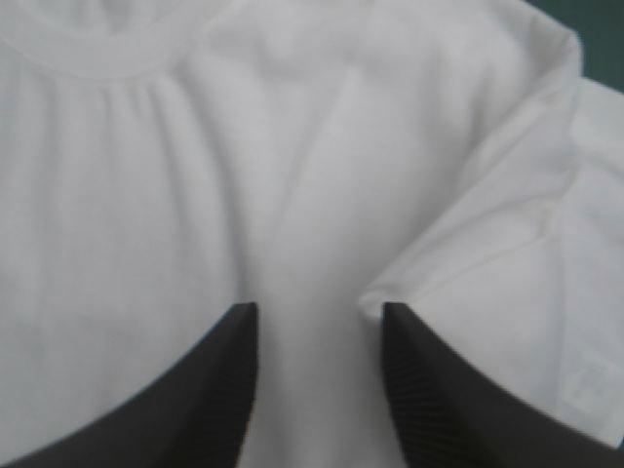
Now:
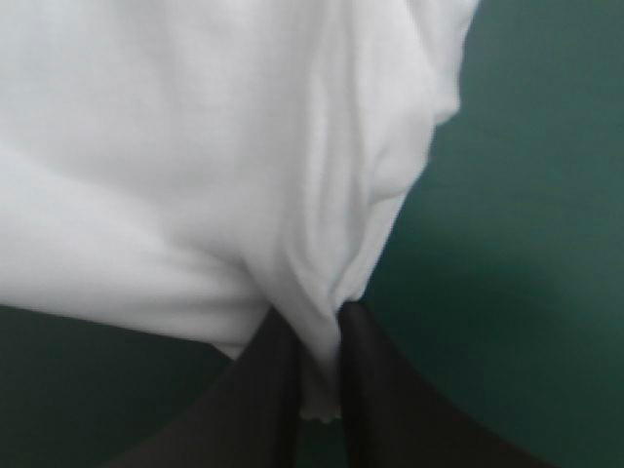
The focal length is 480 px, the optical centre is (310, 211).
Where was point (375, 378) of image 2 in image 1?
on the gripper
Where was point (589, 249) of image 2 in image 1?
out of view
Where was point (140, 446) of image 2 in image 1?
on the gripper
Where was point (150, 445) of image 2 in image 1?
on the gripper
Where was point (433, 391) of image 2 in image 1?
on the gripper
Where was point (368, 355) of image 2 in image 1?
on the gripper
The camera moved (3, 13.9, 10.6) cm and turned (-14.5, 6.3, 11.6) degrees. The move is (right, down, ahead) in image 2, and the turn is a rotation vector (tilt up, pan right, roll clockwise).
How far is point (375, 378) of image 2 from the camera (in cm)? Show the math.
In image 1: it moves with the camera, so can't triangulate
Depth by eye ≈ 8.3 cm
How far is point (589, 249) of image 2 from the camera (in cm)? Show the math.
In image 1: out of view, so can't triangulate
Depth by eye ≈ 11.6 cm
